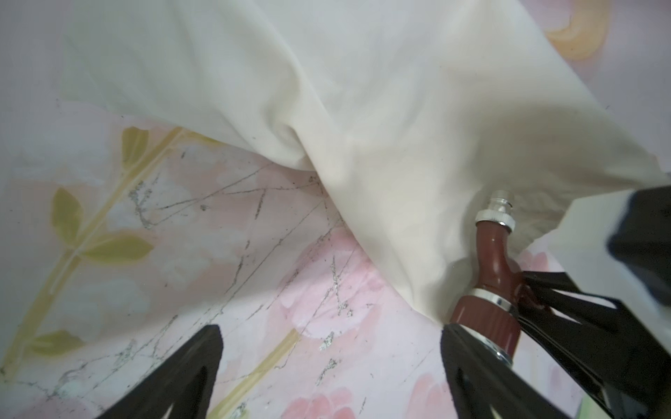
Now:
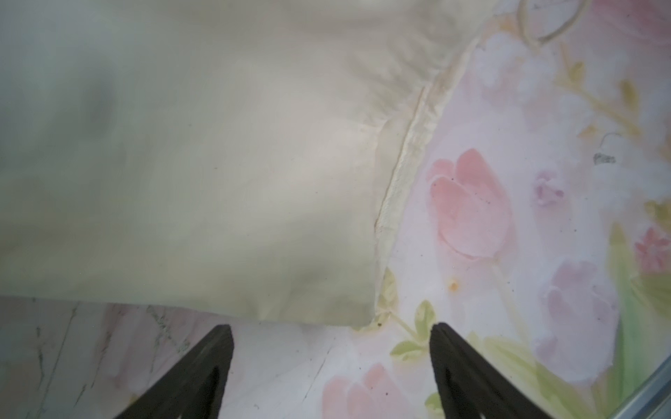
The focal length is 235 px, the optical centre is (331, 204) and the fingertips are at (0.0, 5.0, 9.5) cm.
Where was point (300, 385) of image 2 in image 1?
[404, 370]
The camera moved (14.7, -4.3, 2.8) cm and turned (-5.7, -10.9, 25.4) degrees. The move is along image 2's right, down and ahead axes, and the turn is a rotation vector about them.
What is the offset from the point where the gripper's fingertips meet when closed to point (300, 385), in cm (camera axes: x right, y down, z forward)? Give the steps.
Match in image 1: (404, 370)
Lens distortion: small
Corrected for the turn = (404, 370) rotated by (5.7, 10.9, -25.4) degrees = (514, 295)
Shift in x = 514 - 300 = 214 px
Pixels from centre = 514 - 331 = 183 px
Depth = (focal length × move right - pixels from centre × move ahead) / shift = (235 × 14.7 - 183 × 2.8) / 214 = (3454.5 - 512.4) / 214 = 2942.1 / 214 = 13.7 cm
Right of the camera ≈ -1.8 cm
Down from the camera ≈ 9.9 cm
Offset = (right, down, depth) - fingertips = (-1.8, 9.9, 13.7) - (0.0, 5.0, 9.5) = (-1.8, 4.9, 4.2) cm
Would the fingertips close on that exact spot? no
